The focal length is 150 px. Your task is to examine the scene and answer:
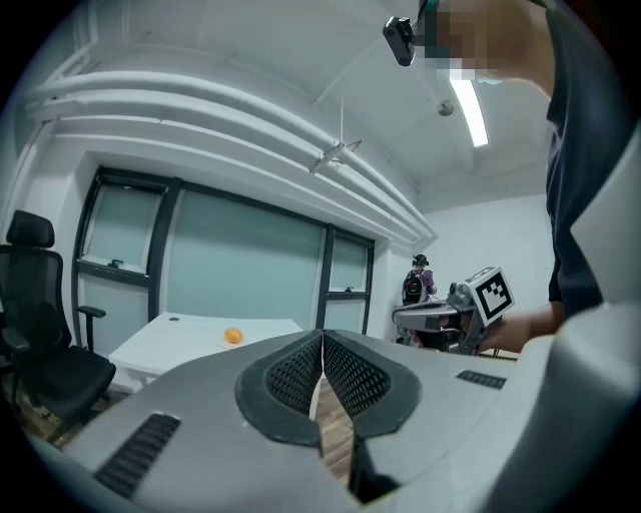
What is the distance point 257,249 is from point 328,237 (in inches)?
32.80

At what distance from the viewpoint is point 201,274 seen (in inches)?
44.26

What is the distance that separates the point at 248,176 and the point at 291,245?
0.82 meters

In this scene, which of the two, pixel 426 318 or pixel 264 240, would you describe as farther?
pixel 264 240

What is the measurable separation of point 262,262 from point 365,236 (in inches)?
59.78

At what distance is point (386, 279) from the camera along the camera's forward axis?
2.07m

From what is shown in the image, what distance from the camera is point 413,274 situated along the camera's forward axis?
199.0cm

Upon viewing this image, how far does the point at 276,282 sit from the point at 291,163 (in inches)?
44.98

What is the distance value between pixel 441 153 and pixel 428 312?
121.43 inches

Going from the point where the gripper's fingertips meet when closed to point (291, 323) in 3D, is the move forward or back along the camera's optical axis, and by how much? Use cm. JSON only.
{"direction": "forward", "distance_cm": 96.5}

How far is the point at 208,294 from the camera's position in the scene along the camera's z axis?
1148mm

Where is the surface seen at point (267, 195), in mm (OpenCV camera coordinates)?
(-489, -543, 1271)

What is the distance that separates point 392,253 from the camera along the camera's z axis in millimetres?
2199

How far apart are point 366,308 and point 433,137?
9.442 ft

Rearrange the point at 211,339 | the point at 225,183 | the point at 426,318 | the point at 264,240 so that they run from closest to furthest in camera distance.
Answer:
the point at 426,318 < the point at 211,339 < the point at 225,183 < the point at 264,240

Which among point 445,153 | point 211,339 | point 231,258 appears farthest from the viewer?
point 445,153

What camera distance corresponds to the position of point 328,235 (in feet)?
6.04

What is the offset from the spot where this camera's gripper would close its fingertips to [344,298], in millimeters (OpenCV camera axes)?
(293, 526, 1896)

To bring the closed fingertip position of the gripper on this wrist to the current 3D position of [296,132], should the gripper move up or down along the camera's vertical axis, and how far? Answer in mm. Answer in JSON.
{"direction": "up", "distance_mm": 836}

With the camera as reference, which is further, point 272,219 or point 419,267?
point 419,267

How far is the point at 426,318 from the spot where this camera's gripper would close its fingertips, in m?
0.18

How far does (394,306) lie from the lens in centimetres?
219.8

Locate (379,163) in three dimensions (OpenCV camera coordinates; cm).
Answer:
(85.8, -138.5, 198.9)

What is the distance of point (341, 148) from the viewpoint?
891 mm

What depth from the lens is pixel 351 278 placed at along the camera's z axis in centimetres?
214.7

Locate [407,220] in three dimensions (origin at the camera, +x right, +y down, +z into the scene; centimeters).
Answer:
(119.9, -49.2, 193.7)

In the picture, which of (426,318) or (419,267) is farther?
(419,267)
